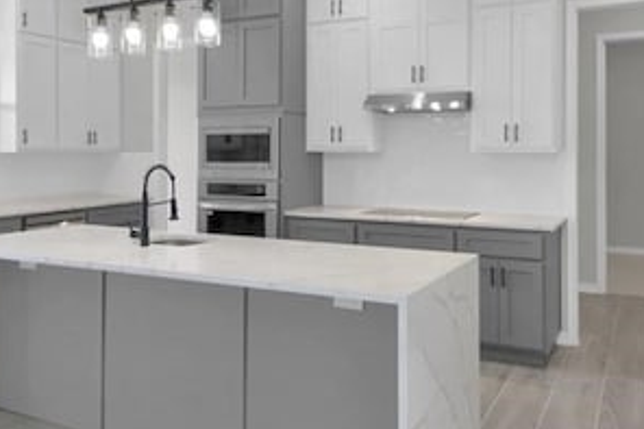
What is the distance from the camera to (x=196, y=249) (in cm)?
296

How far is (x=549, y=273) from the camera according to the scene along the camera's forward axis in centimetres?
411

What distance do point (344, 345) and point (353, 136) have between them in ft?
8.62

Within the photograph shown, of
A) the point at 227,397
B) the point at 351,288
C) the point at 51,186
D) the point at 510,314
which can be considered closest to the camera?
the point at 351,288

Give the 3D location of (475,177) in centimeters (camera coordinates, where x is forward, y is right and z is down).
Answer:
(483, 115, -29)

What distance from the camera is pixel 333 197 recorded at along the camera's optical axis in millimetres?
5334

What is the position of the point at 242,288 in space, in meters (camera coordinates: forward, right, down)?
(2.71, -0.33, 0.29)

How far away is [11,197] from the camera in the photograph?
573 cm

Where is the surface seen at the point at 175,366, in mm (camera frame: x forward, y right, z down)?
(2887, -640, 648)

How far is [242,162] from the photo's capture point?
4935mm

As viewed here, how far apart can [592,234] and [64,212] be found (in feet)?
15.6

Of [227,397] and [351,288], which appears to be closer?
[351,288]

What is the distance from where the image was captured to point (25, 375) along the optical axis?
11.0ft

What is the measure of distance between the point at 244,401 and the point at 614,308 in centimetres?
395

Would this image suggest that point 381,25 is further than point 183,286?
Yes

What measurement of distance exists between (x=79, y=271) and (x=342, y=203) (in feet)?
8.44

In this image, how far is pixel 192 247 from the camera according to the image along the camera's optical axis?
3035 millimetres

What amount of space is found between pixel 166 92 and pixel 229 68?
1.55 meters

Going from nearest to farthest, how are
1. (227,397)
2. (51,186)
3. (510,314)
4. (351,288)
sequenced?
1. (351,288)
2. (227,397)
3. (510,314)
4. (51,186)

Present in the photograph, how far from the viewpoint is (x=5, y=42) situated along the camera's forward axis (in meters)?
5.38

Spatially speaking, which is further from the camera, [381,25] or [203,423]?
[381,25]

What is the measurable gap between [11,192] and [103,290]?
10.6ft

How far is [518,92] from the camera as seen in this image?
14.3 ft
